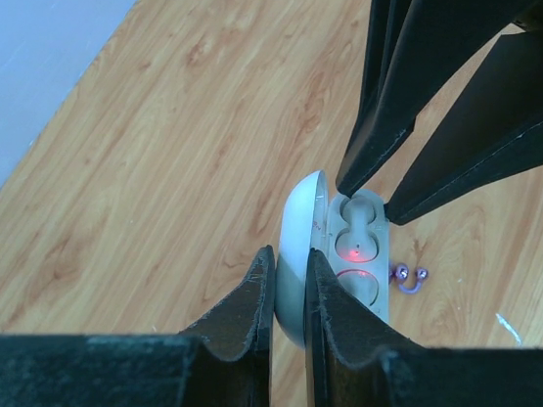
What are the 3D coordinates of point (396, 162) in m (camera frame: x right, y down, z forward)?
(0.128, -0.041, 0.425)

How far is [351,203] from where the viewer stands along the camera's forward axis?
154 millimetres

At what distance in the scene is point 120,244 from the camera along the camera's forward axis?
474 mm

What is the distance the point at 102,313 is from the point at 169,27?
38.9 cm

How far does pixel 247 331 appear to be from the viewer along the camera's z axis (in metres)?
0.080

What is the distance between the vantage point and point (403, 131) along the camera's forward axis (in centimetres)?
11.9

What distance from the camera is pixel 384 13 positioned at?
13.8 centimetres

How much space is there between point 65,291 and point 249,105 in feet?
0.957

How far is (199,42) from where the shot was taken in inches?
22.42

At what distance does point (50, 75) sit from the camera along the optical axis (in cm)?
56.5

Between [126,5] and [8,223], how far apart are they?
34.6 cm

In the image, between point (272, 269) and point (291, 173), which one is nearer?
point (272, 269)

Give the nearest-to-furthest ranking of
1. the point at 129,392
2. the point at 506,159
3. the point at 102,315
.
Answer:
the point at 129,392 < the point at 506,159 < the point at 102,315

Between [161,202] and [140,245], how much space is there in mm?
53

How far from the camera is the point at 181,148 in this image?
0.505 meters

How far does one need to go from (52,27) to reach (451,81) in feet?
1.602

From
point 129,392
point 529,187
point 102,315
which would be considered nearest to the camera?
point 129,392

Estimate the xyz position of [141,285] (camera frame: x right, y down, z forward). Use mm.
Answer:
(-134, 85, 447)

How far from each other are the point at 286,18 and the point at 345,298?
1.708 ft

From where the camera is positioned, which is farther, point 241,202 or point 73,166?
point 73,166

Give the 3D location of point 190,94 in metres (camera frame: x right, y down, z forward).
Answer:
(-0.100, -0.136, 0.536)

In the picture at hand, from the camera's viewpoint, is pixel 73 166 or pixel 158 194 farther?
pixel 73 166

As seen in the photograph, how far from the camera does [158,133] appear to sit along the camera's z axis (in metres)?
0.523
